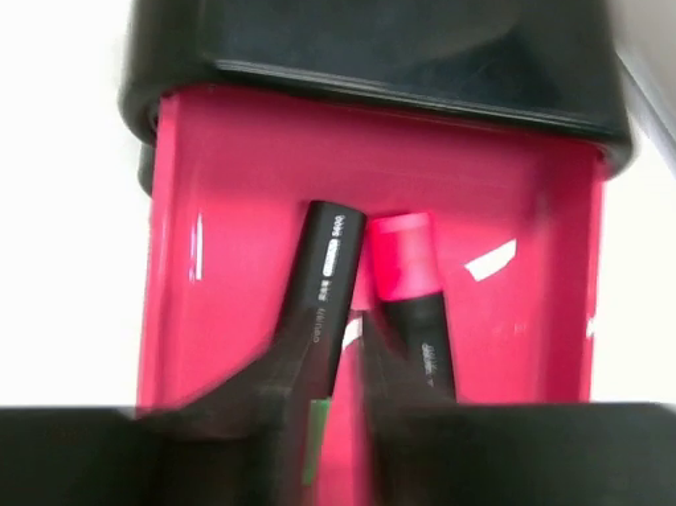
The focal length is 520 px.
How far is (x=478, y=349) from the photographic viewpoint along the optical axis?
0.227 metres

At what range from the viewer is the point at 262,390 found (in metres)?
0.086

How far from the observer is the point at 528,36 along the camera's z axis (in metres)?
0.191

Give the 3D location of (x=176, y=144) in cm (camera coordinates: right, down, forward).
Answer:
(-5.3, -3.6, 17.2)

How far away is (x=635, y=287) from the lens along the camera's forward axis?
0.395m

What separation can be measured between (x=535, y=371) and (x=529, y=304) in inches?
1.18

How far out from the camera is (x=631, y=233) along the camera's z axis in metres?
0.409

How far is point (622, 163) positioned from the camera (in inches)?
8.04

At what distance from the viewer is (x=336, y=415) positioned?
21.2 cm

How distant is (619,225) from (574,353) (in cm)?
24.5

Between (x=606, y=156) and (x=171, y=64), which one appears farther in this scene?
(x=606, y=156)

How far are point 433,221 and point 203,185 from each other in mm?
95

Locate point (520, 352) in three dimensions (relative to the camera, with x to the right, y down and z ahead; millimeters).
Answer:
(82, 44, 228)

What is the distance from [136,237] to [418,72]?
0.676 feet

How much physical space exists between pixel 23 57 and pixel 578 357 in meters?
0.357

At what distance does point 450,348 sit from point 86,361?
20.0 cm

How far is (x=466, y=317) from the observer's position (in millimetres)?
225

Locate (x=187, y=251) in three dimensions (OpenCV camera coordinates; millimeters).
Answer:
(-56, 0, 194)

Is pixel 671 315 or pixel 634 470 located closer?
pixel 634 470

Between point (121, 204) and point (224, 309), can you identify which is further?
point (121, 204)

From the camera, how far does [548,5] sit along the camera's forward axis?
7.73 inches

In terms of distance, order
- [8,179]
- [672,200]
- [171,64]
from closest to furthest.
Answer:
1. [171,64]
2. [8,179]
3. [672,200]

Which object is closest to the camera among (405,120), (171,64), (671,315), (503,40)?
(171,64)
